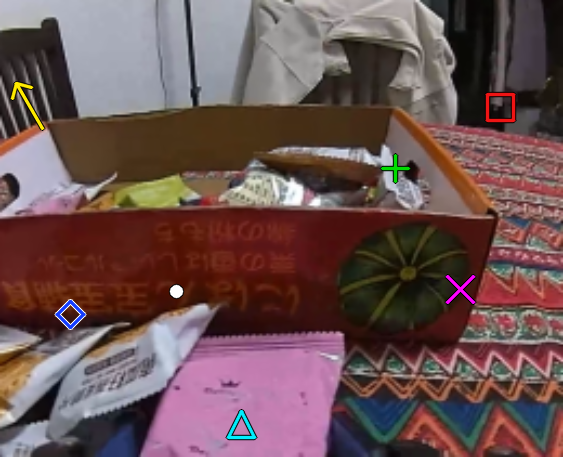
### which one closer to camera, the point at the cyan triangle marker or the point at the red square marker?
The point at the cyan triangle marker

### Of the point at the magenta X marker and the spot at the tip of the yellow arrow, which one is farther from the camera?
The spot at the tip of the yellow arrow

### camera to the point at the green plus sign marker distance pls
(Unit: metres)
~0.234 m

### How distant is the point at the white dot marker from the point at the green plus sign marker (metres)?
~0.128 m

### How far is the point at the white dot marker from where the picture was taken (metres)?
~0.200 m

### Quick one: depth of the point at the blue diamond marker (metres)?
~0.210 m

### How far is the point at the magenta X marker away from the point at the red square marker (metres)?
~3.407 m

